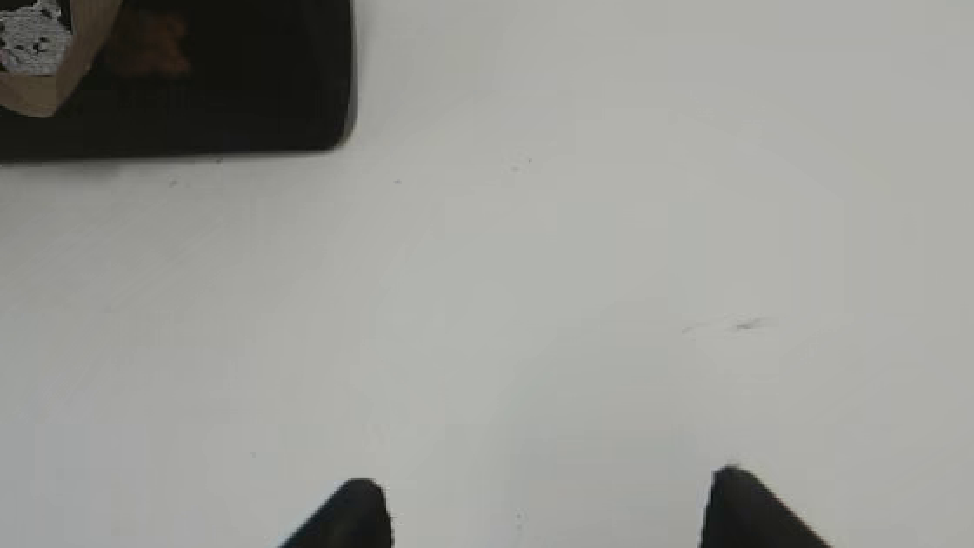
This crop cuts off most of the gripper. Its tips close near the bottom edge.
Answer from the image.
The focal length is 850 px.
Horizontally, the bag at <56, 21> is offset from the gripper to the left.
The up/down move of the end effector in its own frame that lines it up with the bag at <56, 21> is 5cm up.
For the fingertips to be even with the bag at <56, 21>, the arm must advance 32cm.
